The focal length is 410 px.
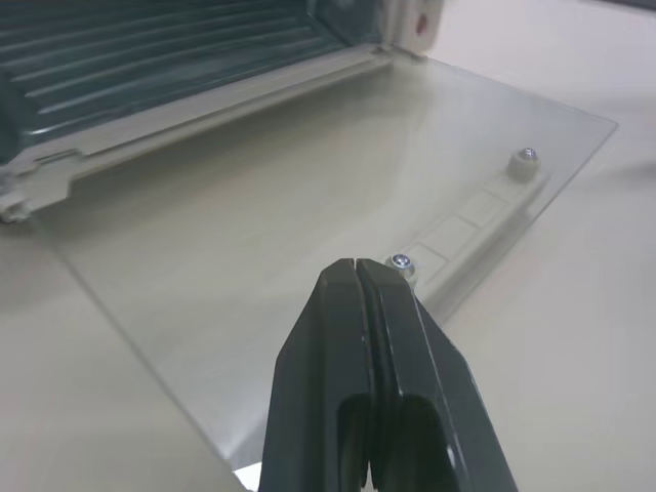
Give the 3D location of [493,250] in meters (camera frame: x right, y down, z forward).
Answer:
(0.076, 0.001, 0.184)

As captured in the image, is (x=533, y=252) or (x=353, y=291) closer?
(x=353, y=291)

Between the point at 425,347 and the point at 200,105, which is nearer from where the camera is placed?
the point at 425,347

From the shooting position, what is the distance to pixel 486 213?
173mm

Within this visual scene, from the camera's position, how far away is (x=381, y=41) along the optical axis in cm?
28.3

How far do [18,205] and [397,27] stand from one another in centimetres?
24.6

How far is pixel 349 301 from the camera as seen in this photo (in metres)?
0.072

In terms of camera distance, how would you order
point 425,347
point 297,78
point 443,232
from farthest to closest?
point 297,78, point 443,232, point 425,347

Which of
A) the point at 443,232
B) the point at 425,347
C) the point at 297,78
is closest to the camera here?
the point at 425,347

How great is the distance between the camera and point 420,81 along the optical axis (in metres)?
0.318

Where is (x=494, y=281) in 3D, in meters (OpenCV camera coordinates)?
(0.072, 0.015, 0.174)

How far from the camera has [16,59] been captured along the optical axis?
20.1cm

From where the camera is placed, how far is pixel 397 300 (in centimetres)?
7.3

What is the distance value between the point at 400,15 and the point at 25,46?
222mm

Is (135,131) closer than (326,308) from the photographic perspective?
No

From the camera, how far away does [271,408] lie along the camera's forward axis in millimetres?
62

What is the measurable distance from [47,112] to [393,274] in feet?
0.611

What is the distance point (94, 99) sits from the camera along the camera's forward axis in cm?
19.5

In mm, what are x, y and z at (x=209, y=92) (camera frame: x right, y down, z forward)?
(-59, -78, 202)

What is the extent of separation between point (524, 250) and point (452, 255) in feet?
0.195

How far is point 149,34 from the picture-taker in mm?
240

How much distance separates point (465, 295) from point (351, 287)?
0.104 m
